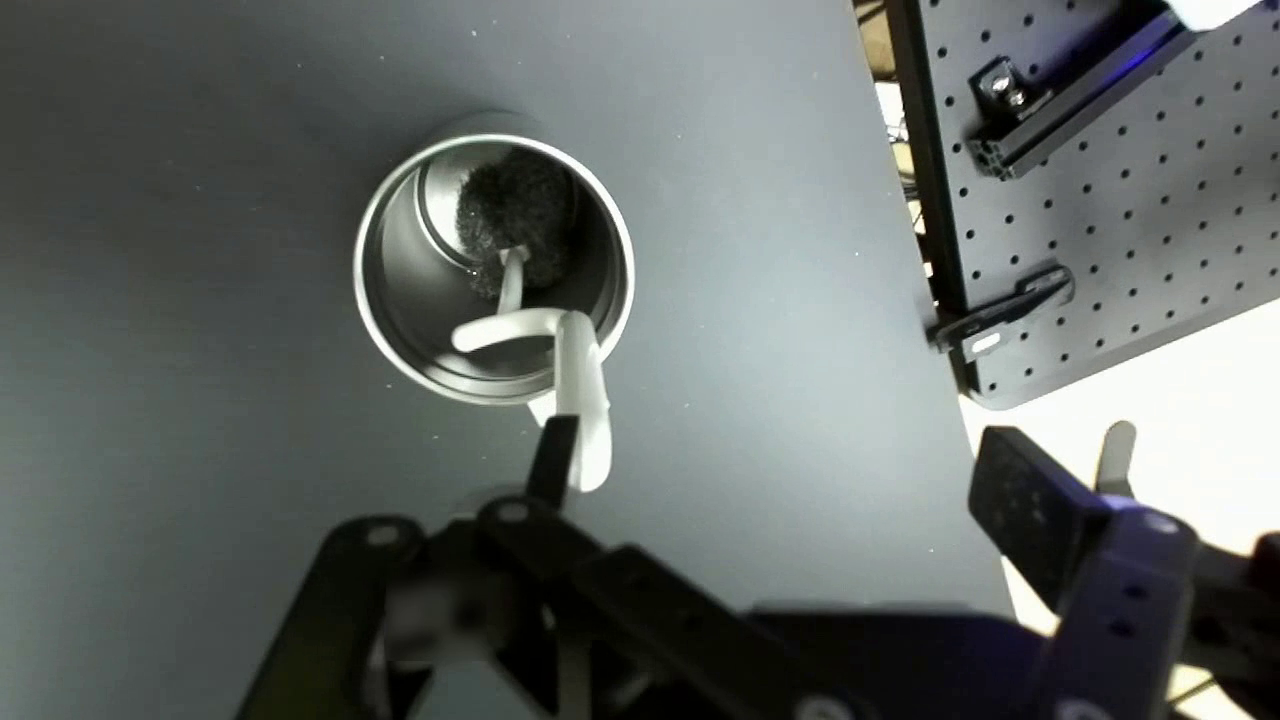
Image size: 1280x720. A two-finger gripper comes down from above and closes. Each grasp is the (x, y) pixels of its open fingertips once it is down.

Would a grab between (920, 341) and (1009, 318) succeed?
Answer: No

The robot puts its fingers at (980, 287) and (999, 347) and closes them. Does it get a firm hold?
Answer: Yes

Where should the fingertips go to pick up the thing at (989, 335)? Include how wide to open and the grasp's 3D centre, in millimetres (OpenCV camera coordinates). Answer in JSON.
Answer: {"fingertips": [[1004, 269], [1004, 355]], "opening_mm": 65, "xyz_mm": [256, -36, 522]}

